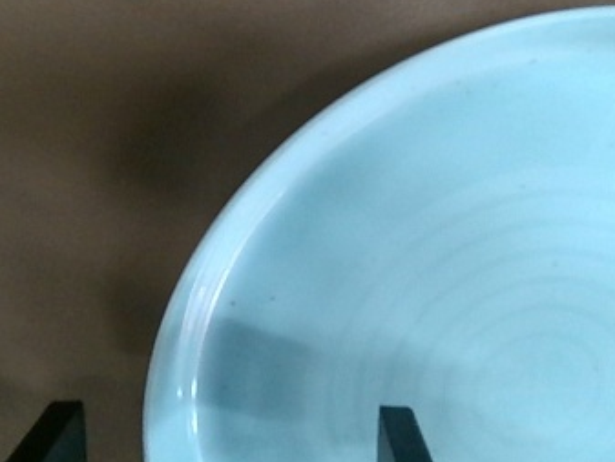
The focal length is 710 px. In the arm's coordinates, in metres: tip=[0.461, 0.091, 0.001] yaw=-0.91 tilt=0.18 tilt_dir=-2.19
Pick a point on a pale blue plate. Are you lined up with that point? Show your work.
Pale blue plate: pixel (572, 234)
Going straight down, the gripper lands at: (235, 437)
Gap right in the picture ~ 0.075 m
Gap up in the picture ~ 0.048 m
Picture right, in the arm's axes = (cos(yaw), sin(yaw)) = (cos(-0.91), sin(-0.91)) = (0.614, -0.790)
Picture up, in the arm's axes = (-sin(yaw), cos(yaw)) = (0.790, 0.614)
Move = gap right * picture right + gap up * picture up = 0.075 * (0.614, -0.790) + 0.048 * (0.790, 0.614) = (0.084, -0.030) m
Target = tip + move = (0.461, 0.091) + (0.084, -0.030) = (0.545, 0.061) m
Length of the move = sqrt(0.084**2 + (-0.030)**2) = 0.089 m
Lined up (within 0.02 m)? 0.089 >= 0.02, so no
